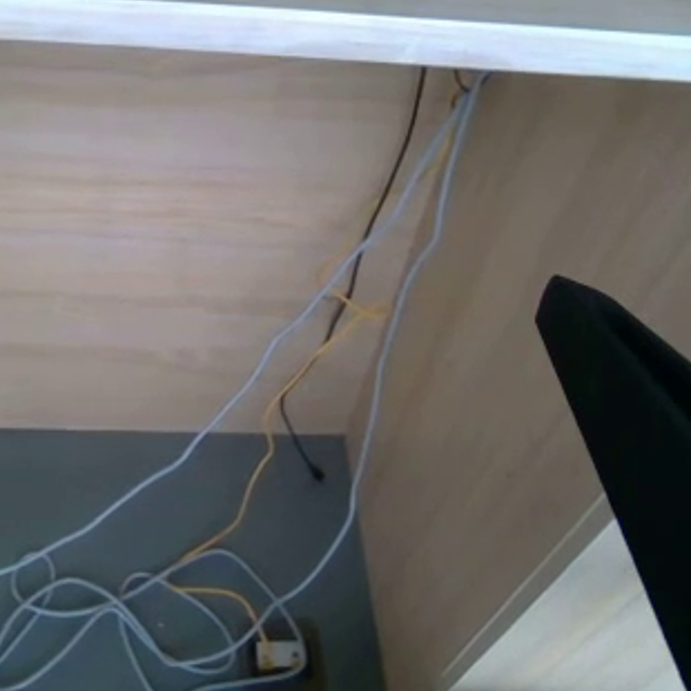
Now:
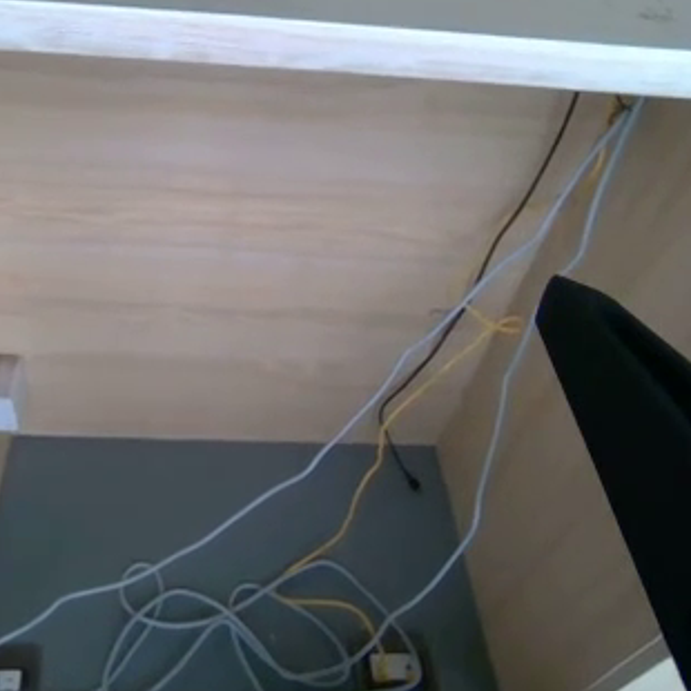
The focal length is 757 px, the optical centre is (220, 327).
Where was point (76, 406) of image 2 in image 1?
out of view
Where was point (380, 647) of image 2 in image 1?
[262, 634]
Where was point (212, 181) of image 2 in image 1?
[74, 168]
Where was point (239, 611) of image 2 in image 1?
[128, 600]
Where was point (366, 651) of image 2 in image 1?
[248, 638]
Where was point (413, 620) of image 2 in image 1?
[301, 608]
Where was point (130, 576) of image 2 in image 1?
[16, 564]
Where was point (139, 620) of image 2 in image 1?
[26, 608]
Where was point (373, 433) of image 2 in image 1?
[277, 423]
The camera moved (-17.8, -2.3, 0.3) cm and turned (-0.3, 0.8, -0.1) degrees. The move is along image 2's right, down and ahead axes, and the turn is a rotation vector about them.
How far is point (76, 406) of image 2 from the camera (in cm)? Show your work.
Match in image 1: out of view, so can't triangulate
Depth by eye ≈ 119.3 cm
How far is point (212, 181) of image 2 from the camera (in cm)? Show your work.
Match in image 1: (74, 168)
Lens distortion: small
Corrected for the turn = (74, 168) rotated by (0.3, -0.8, 0.1) degrees = (63, 163)
Disparity in x = 63 - 212 = -149 px
Pixels from centre = 63 - 220 = -157 px
Depth = (focal length * move right - pixels from centre * move ahead) / disparity = (757 * (-17.8) - (-157) * 0.3) / (-149) = (-13474.6 - (-47.1)) / (-149) = -13427.5 / (-149) = 90.1 cm
